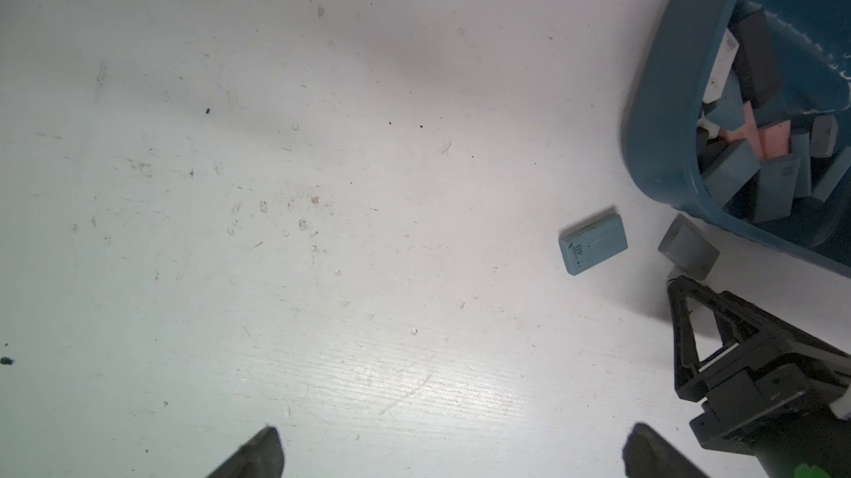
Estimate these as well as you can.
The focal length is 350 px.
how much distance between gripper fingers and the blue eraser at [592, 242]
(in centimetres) 17.5 cm
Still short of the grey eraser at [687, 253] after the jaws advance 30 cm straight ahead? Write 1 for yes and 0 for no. 0
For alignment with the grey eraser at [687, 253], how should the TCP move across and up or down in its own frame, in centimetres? 17.2 cm right, 3.2 cm down
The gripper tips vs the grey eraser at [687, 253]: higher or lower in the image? lower
